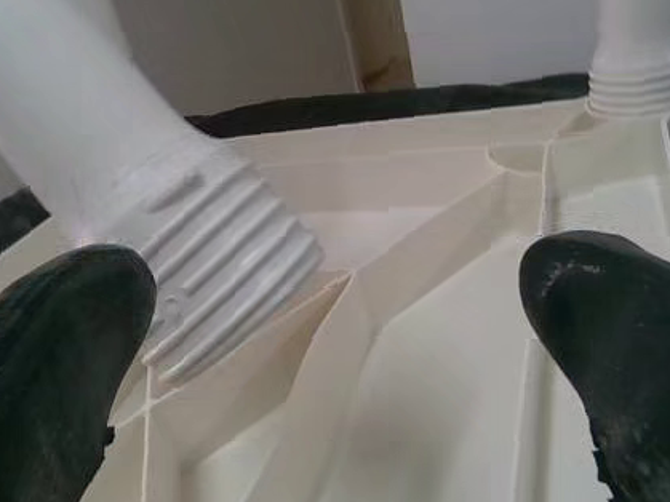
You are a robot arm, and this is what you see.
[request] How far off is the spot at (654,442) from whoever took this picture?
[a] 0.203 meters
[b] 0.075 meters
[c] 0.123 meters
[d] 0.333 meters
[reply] b
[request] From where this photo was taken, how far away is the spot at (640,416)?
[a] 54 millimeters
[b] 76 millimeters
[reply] b
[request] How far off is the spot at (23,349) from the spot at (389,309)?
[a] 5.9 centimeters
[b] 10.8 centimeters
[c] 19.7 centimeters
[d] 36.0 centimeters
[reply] c
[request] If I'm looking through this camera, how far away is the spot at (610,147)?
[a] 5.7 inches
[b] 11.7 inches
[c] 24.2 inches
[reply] b
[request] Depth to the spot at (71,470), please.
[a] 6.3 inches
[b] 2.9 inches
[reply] b
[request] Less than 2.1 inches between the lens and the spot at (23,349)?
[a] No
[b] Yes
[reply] a
